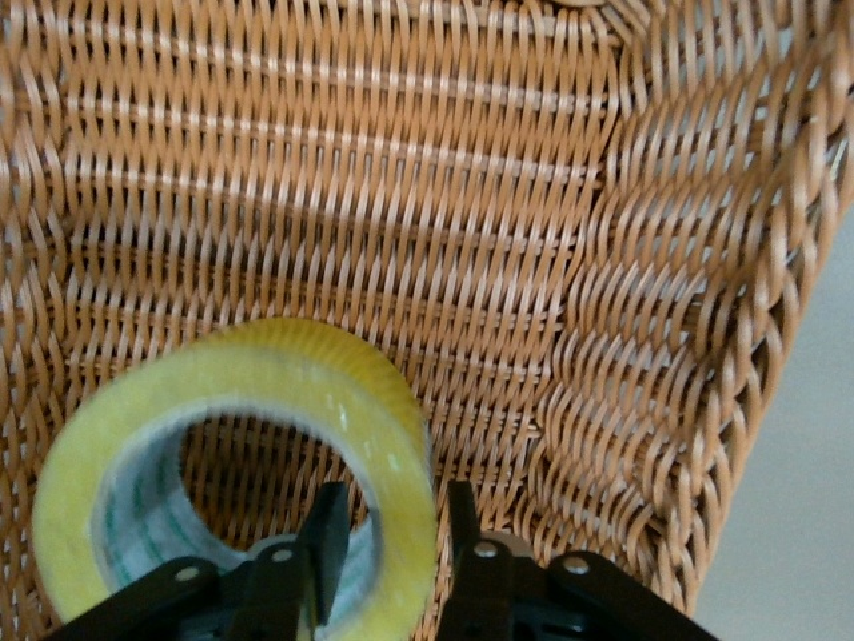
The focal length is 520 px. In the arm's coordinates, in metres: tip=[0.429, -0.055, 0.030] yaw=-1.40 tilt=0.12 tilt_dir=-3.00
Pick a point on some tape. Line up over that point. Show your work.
Tape: pixel (114, 514)
Going straight down, the gripper lands at: (396, 510)
Offset right in the picture ≈ -0.082 m
Offset up in the picture ≈ 0.007 m
Picture right, in the arm's axes = (cos(yaw), sin(yaw)) = (cos(-1.40), sin(-1.40)) = (0.170, -0.985)
Picture up, in the arm's axes = (-sin(yaw), cos(yaw)) = (0.985, 0.170)
Move = offset right × picture right + offset up × picture up = -0.082 × (0.170, -0.985) + 0.007 × (0.985, 0.170) = (-0.007, 0.082) m
New position = tip + move = (0.429, -0.055) + (-0.007, 0.082) = (0.422, 0.027) m
Length of the move = √((-0.007)² + 0.082²) = 0.082 m
Already lined up (within 0.02 m)? 0.082 ≥ 0.02, so no
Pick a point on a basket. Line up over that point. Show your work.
Basket: pixel (570, 206)
Going straight down, the gripper lands at: (396, 510)
Offset right in the picture ≈ 0.057 m
Offset up in the picture ≈ 0.094 m
Picture right, in the arm's axes = (cos(yaw), sin(yaw)) = (cos(-1.40), sin(-1.40)) = (0.170, -0.985)
Picture up, in the arm's axes = (-sin(yaw), cos(yaw)) = (0.985, 0.170)
Move = offset right × picture right + offset up × picture up = 0.057 × (0.170, -0.985) + 0.094 × (0.985, 0.170) = (0.102, -0.040) m
New position = tip + move = (0.429, -0.055) + (0.102, -0.040) = (0.531, -0.095) m
Length of the move = √(0.102² + (-0.040)²) = 0.110 m
Already lined up (within 0.02 m)? 0.110 ≥ 0.02, so no
